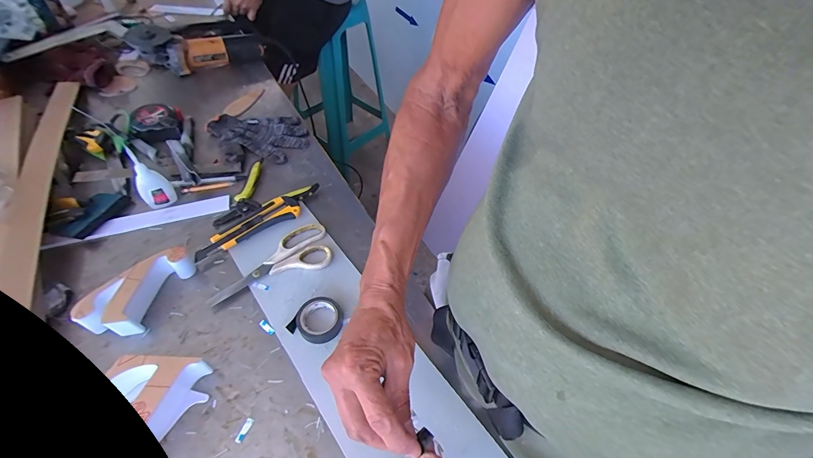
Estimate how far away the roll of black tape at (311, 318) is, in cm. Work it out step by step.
Edge pixels: (334, 300), (304, 339)
Real size ≈ 6.5 cm
Size in the image = √((334 - 304)² + (339 - 300)²) = 49 px
Focal length ≈ 360 px
Distance from the camera = focal length × real size / size in the image = 360 × 6.5 / 49 = 47.8 cm
